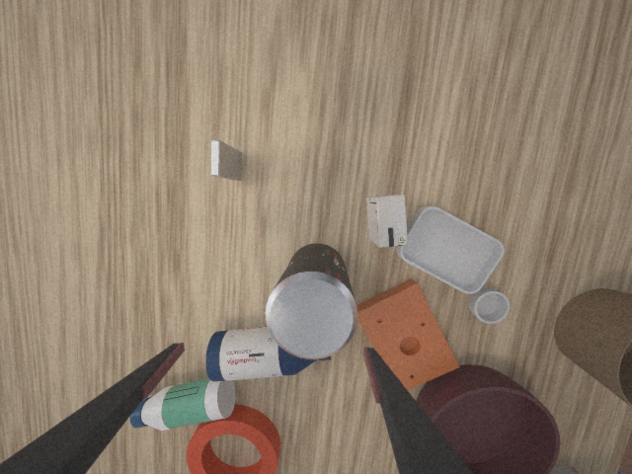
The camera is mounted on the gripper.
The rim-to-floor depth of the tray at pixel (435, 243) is 1.3 cm.
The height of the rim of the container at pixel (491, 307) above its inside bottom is 1.3 cm.
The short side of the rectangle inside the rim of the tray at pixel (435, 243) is 6.1 cm.
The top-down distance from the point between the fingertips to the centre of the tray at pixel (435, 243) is 16.5 cm.
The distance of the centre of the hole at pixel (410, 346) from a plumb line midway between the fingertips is 15.0 cm.
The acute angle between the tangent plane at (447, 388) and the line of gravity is 4°.
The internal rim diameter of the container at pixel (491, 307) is 3.2 cm.
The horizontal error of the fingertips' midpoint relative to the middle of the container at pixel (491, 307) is 21.4 cm.
